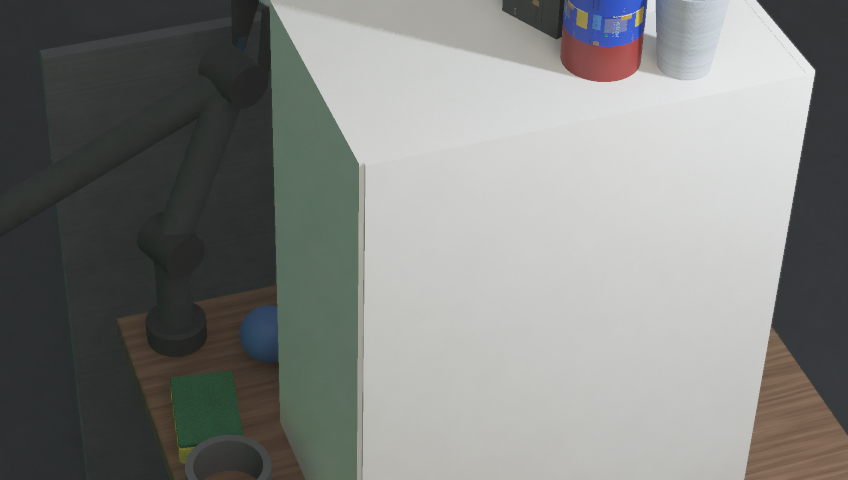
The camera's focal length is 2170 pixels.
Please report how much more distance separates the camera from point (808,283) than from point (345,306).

1.57 metres.

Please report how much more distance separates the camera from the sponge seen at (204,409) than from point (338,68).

0.43 metres.

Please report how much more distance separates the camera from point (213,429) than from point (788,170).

0.32 metres.

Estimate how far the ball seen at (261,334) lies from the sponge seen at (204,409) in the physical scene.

0.12 metres.

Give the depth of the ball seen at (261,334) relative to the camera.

2.50 metres.

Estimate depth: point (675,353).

2.21 metres.

